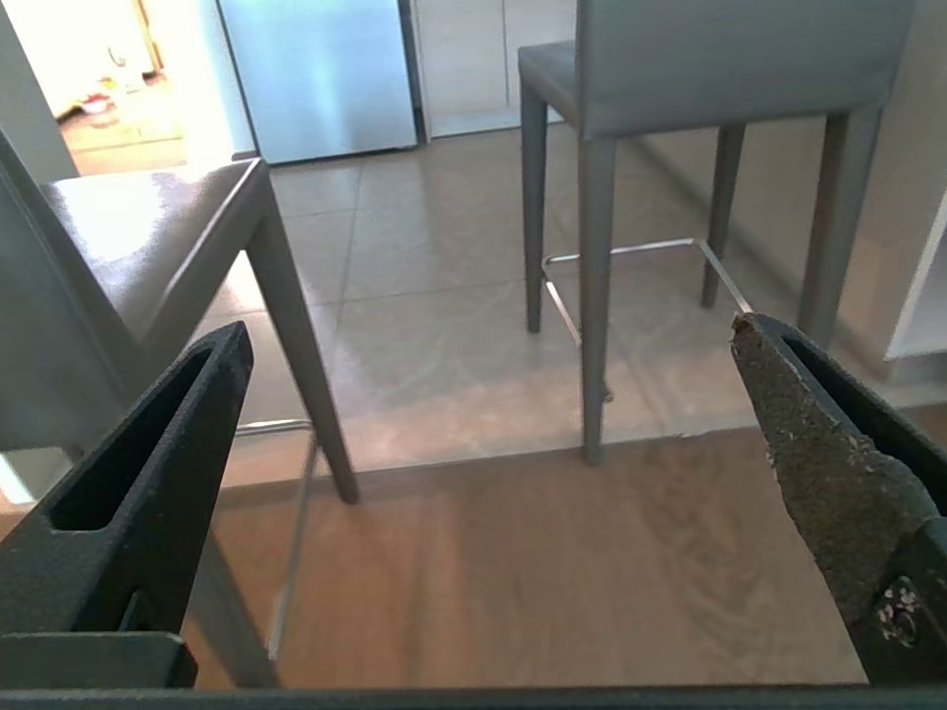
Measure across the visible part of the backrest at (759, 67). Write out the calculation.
Physical span ≈ 36.4 cm
Opposite edges: (577, 67), (896, 67)
Apparent span = 896 - 577 = 319 px
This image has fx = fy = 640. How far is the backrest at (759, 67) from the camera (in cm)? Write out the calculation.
Distance = focal length · physical span / apparent span = 640 · 36.4 / 319 = 73.0 cm
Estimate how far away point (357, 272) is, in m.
1.676
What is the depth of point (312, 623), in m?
0.867
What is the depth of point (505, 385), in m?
1.239
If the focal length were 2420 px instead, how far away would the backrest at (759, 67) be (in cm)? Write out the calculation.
Distance = focal length · physical span / apparent span = 2420 · 36.4 / 319 = 276.1 cm
